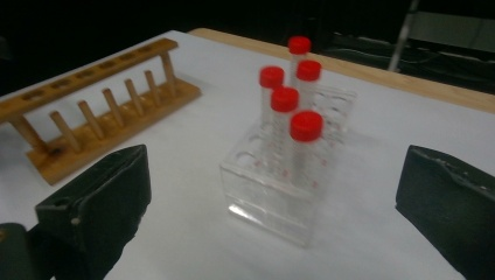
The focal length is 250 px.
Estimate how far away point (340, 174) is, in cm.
28.6
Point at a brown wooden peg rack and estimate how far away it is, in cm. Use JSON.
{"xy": [58, 155], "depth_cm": 31.1}
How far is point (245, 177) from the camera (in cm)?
20.1
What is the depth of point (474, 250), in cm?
6.3
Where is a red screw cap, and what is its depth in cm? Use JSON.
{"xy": [306, 120], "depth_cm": 15.9}
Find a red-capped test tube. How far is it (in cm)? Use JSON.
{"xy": [299, 42], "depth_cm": 24.9}
